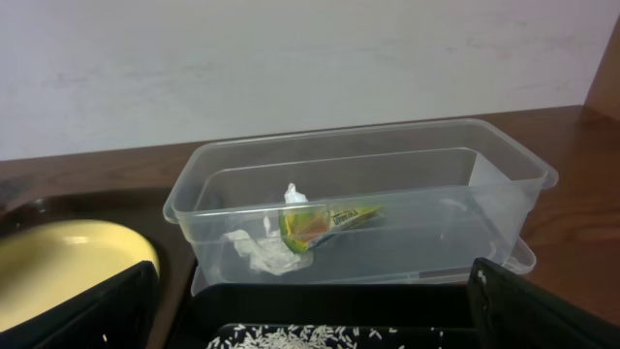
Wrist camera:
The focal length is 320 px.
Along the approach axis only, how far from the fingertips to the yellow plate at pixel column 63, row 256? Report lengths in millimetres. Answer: 212 millimetres
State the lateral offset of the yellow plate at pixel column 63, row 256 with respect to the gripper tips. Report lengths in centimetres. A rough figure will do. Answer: left by 28 centimetres
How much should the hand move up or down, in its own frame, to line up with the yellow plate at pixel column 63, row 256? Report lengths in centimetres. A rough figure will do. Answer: down by 16 centimetres
